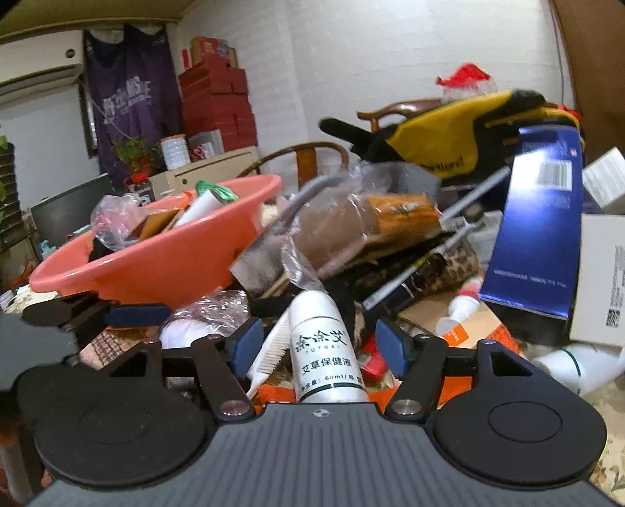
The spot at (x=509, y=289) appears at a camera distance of 5.8 in.
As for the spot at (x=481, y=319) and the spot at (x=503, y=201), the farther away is the spot at (x=503, y=201).
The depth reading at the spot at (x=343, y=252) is 8.4 in.
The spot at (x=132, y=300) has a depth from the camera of 8.7 in.
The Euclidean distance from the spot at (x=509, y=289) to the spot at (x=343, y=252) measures 4.6 in.
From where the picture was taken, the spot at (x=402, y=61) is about 44.6 in away.
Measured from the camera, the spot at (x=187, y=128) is 57.6 in away.
